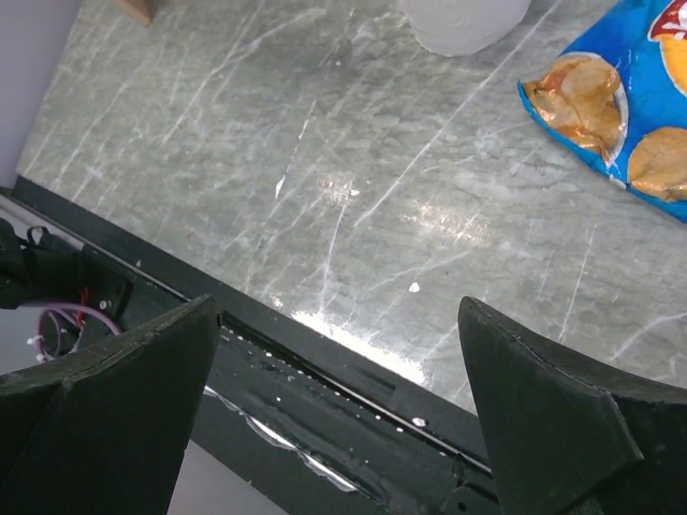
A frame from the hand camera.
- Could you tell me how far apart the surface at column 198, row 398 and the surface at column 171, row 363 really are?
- 26 mm
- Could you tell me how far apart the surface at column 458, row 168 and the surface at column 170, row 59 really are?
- 419 mm
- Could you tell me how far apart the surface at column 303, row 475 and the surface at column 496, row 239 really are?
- 262 mm
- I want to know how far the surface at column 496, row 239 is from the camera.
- 336 mm
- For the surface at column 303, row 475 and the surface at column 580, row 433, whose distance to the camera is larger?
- the surface at column 303, row 475
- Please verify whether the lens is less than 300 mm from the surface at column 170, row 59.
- no
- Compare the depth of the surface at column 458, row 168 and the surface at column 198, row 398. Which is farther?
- the surface at column 458, row 168
